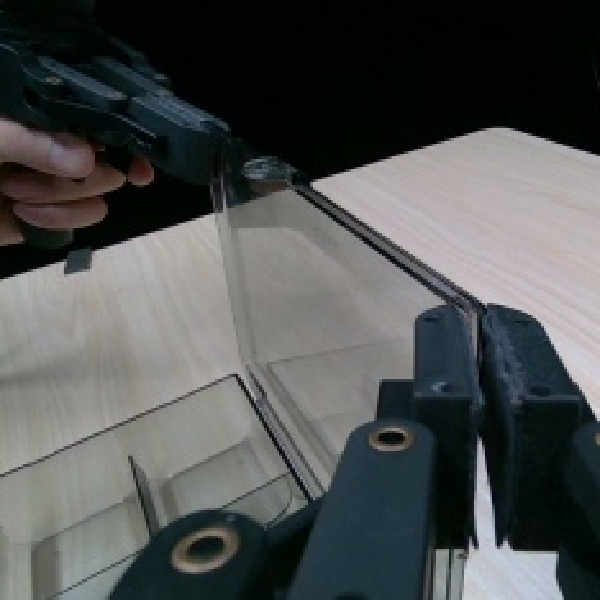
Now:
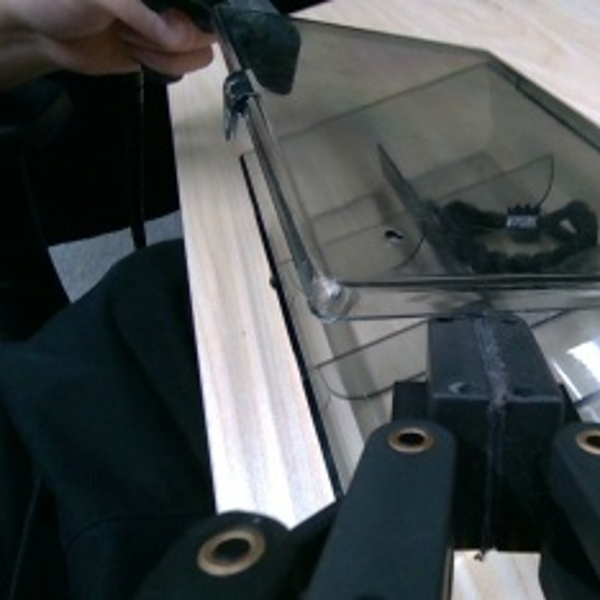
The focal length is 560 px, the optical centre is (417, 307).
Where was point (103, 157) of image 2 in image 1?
out of view
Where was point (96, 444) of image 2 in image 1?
out of view
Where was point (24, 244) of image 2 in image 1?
out of view
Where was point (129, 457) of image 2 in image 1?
out of view
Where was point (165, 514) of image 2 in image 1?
out of view
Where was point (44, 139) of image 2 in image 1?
out of view
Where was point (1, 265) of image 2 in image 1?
out of view
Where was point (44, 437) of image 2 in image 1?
out of view
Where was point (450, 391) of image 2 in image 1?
on the gripper
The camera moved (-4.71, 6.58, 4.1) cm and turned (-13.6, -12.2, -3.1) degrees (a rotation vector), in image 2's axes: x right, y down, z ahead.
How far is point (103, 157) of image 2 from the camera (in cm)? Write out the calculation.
In image 1: out of view, so can't triangulate
Estimated depth ≈ 105.4 cm
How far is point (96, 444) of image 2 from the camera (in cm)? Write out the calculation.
In image 1: out of view, so can't triangulate
Estimated depth ≈ 27.8 cm
